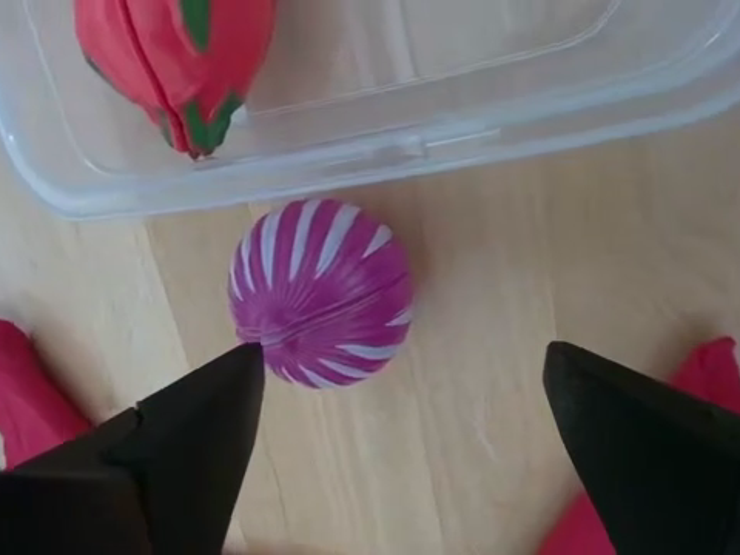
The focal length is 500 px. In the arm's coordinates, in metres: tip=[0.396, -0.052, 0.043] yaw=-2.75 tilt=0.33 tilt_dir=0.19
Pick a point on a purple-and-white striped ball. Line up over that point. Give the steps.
Purple-and-white striped ball: at (321, 293)
Where the gripper would land: (448, 300)
Gap right in the image ≈ -0.025 m
Gap up in the image ≈ 0.013 m
Image right, in the arm's axes = (cos(yaw), sin(yaw)) = (cos(-2.75), sin(-2.75)) = (-0.924, -0.382)
Image up, in the arm's axes = (-sin(yaw), cos(yaw)) = (0.382, -0.924)
Move = gap right * image right + gap up * image up = -0.025 * (-0.924, -0.382) + 0.013 * (0.382, -0.924) = (0.028, -0.002) m
Target = tip + move = (0.396, -0.052) + (0.028, -0.002) = (0.424, -0.054) m
Length of the move = sqrt(0.028^2 + (-0.002)^2) = 0.028 m
Lined up to begin with (within 0.02 m)? 0.028 >= 0.02, so no
